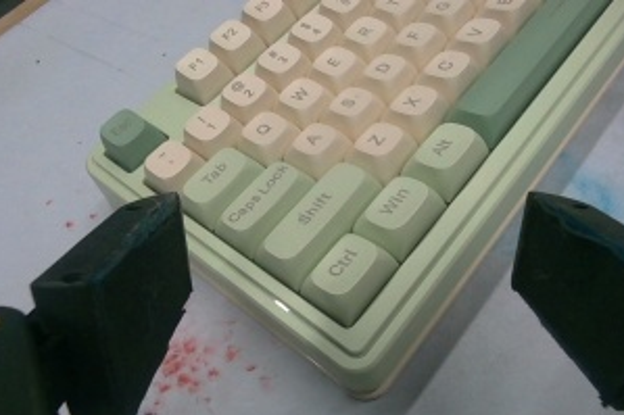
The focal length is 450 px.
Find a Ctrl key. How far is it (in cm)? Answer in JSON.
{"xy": [349, 274], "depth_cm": 11.9}
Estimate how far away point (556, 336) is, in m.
0.091
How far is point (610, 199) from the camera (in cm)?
14.2
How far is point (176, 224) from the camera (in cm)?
9.9
